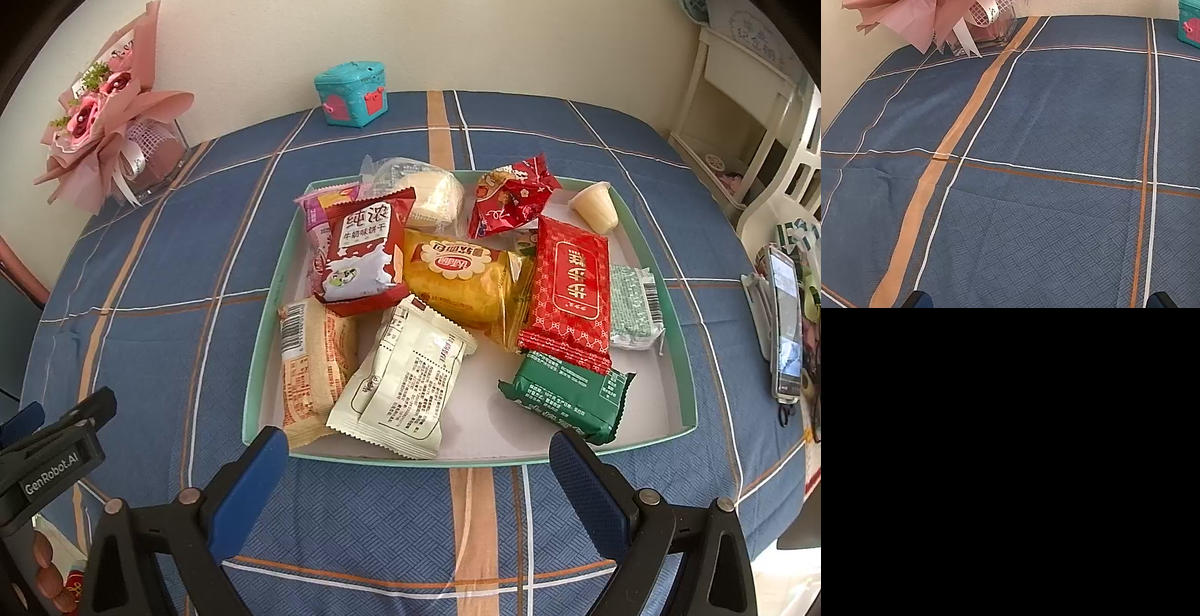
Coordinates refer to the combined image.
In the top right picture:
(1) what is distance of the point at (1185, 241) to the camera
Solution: 17.3 centimetres
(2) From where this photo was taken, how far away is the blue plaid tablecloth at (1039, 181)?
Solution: 25.1 centimetres
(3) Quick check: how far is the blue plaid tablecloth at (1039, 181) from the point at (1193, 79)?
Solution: 24.8 centimetres
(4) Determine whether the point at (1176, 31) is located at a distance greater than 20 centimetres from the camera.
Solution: yes
